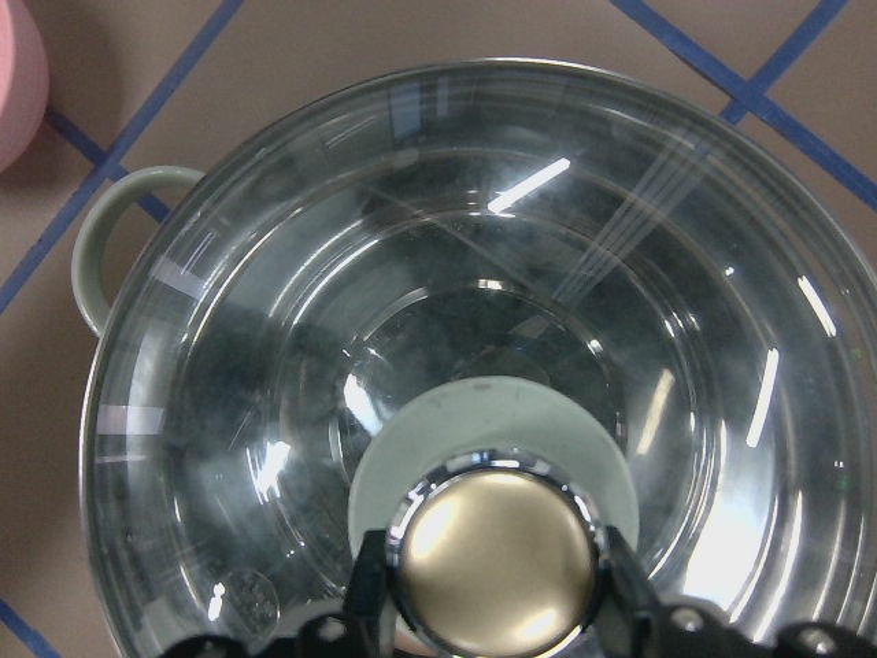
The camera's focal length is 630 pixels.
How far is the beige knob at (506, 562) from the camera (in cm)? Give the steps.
Actual size ≈ 4.3 cm
Endpoints: (399, 562), (595, 562)
Size in the image = 595 - 399 = 196 px
Distance = focal length * actual size / size in the image = 630 * 4.3 / 196 = 13.8 cm
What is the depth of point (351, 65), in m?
0.334
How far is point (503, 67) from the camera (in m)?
0.192
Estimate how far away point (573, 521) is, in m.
0.138
